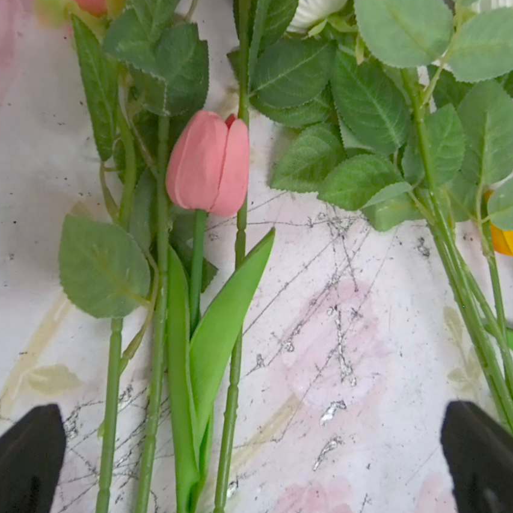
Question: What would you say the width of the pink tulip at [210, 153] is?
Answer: 34 millimeters

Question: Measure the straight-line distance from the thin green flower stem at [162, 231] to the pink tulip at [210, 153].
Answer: 43 millimeters

